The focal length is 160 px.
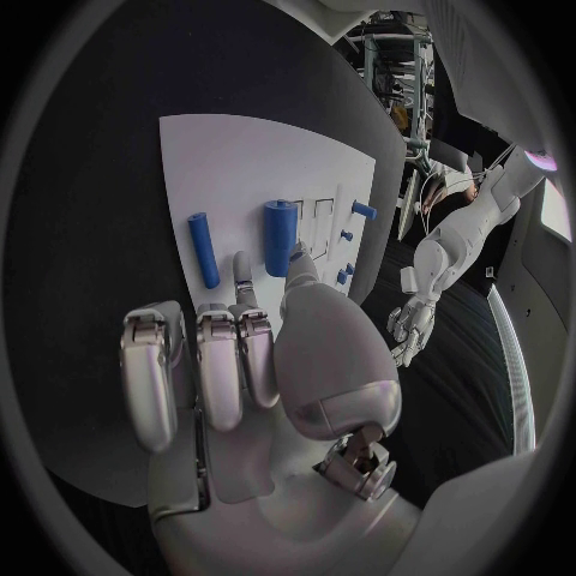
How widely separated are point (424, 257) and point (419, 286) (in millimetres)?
56

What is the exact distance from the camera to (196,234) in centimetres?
10.6

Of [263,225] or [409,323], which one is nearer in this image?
[263,225]

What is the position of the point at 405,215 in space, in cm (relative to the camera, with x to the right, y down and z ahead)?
(119.1, -56.9, 125.9)

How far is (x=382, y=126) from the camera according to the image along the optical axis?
0.270 m

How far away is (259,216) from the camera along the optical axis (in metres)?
0.156

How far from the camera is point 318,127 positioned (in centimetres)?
16.1

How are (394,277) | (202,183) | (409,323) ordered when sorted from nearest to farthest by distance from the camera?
(202,183), (409,323), (394,277)

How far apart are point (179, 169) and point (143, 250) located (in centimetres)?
5.5

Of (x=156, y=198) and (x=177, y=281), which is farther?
(x=177, y=281)

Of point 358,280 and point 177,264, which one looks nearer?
point 177,264

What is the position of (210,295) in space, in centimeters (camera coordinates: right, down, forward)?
(-7.2, 0.7, 14.8)

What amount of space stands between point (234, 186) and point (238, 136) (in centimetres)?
3.6

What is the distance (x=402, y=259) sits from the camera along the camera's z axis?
1764 millimetres

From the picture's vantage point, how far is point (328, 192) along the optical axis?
0.214 metres

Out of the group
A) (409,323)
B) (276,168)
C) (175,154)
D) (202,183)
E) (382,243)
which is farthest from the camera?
(382,243)

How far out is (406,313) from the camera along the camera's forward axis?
0.331m

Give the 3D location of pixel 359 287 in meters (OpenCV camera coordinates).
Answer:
(0.273, 0.000, 0.545)

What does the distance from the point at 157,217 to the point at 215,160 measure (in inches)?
2.25

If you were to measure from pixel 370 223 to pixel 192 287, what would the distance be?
0.447 metres

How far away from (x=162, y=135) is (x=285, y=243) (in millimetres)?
126

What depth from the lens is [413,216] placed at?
1669 mm

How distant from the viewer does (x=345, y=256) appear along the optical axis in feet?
1.077
